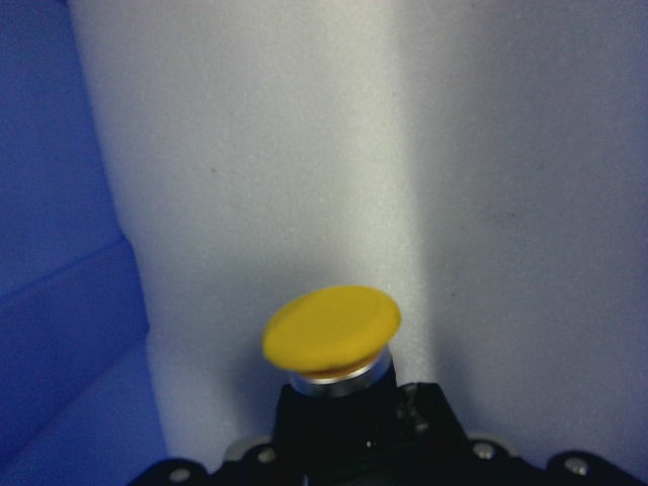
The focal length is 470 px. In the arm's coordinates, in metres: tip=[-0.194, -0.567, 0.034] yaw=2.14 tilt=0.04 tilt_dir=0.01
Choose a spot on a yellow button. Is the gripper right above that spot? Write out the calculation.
Yellow button: pixel (331, 328)
Spot straight below the gripper: (360, 412)
Error right in the image ≈ -0.009 m
Error up in the image ≈ 0.036 m
Image right, in the arm's axes = (cos(yaw), sin(yaw)) = (cos(2.14), sin(2.14)) = (-0.539, 0.842)
Image up, in the arm's axes = (-sin(yaw), cos(yaw)) = (-0.842, -0.539)
Move = error right * image right + error up * image up = -0.009 * (-0.539, 0.842) + 0.036 * (-0.842, -0.539) = (-0.025, -0.027) m
Goal = tip + move = (-0.194, -0.567) + (-0.025, -0.027) = (-0.219, -0.594) m
Distance to move = sqrt((-0.025)^2 + (-0.027)^2) = 0.037 m
Lined up (within 0.02 m)? 0.037 >= 0.02, so no
